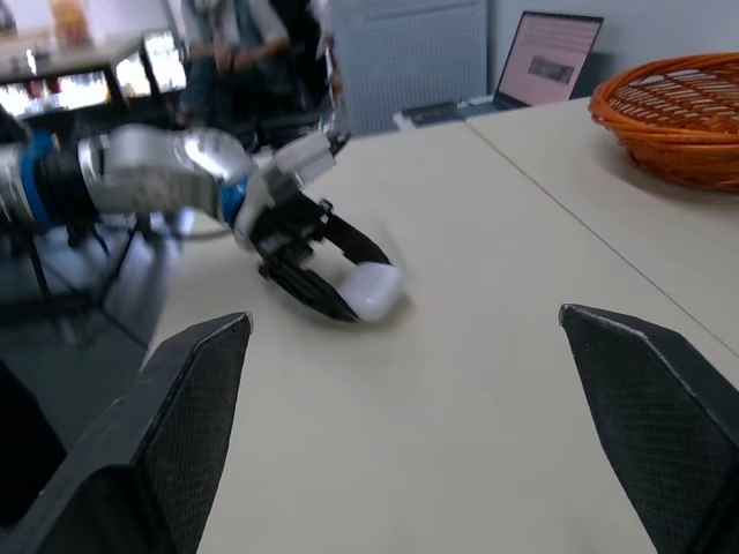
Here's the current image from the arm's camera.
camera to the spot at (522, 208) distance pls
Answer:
44.3 cm, roughly.
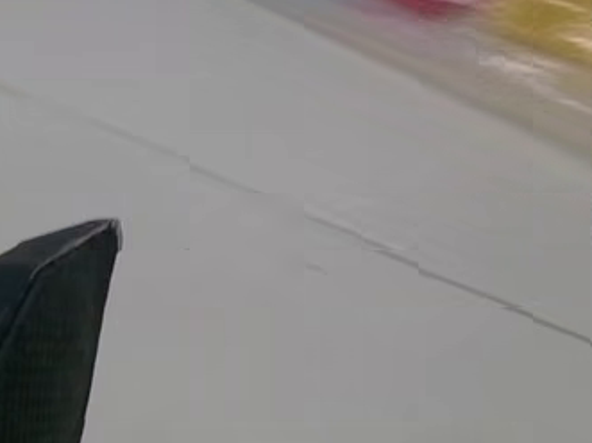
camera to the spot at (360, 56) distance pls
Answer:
33.5 cm, roughly.
